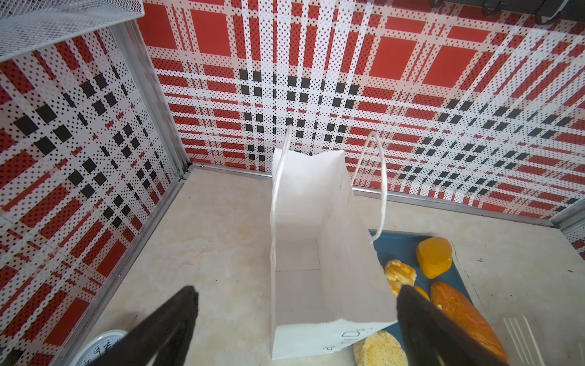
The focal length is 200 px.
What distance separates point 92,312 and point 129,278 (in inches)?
3.72

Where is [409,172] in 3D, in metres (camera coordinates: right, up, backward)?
(0.342, 0.022, -0.629)

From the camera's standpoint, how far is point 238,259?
18.36 inches

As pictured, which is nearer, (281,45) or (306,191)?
(306,191)

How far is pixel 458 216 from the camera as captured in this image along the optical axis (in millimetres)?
603

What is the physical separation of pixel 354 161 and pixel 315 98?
0.224 metres

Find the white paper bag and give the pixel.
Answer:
[304,203]

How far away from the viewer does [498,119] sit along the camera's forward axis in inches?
18.76

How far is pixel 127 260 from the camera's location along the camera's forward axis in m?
0.465

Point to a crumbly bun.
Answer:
(379, 350)

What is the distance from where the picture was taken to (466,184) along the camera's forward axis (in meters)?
0.630

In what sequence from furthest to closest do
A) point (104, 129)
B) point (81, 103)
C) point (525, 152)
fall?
point (525, 152) > point (104, 129) > point (81, 103)

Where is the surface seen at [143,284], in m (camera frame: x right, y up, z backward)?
(-0.312, -0.197, -0.417)

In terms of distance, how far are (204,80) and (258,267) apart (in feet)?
1.381

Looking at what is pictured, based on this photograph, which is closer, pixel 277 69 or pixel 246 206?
pixel 277 69

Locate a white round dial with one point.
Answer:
[101,345]

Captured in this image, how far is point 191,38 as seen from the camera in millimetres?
420

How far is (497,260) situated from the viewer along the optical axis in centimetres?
52.3

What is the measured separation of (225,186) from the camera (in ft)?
1.956

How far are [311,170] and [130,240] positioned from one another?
1.658 ft
